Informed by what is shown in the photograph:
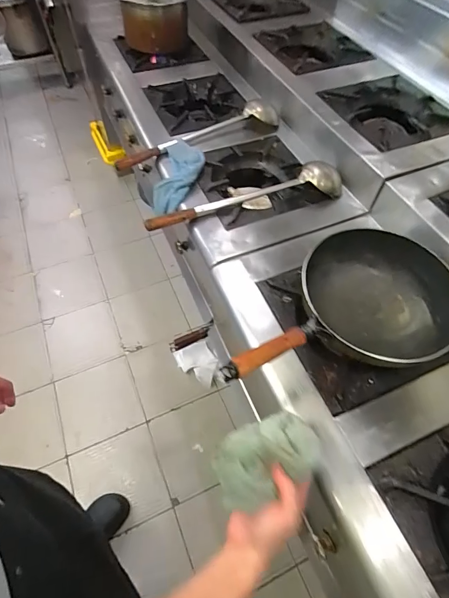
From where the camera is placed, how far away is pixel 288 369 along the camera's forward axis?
0.647m

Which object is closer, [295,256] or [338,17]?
[295,256]

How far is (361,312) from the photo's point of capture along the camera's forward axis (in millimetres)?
652

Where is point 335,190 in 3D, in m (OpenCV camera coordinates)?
(0.281, -0.275, 0.883)

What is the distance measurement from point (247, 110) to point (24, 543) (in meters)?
1.095

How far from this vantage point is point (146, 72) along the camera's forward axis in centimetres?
122.4

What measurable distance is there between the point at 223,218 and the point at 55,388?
3.431ft

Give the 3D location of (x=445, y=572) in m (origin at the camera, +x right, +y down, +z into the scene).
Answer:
(0.300, 0.372, 0.497)

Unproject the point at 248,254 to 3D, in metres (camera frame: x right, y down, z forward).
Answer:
(0.053, -0.103, 0.794)

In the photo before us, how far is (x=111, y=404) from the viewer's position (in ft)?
4.547

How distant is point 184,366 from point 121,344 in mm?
308

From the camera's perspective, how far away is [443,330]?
0.589m

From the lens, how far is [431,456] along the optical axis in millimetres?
579

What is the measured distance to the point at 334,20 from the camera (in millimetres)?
1217

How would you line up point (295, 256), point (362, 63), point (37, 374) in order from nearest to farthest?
point (295, 256)
point (362, 63)
point (37, 374)

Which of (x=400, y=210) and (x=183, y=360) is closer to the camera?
(x=400, y=210)

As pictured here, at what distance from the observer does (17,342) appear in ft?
4.909

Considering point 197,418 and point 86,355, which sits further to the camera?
point 86,355

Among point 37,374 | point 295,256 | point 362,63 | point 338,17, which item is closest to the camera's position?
point 295,256

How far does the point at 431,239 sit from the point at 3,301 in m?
1.716

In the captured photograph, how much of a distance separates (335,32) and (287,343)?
1279 mm

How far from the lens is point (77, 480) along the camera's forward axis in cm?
122.2

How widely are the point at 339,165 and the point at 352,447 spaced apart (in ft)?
2.479
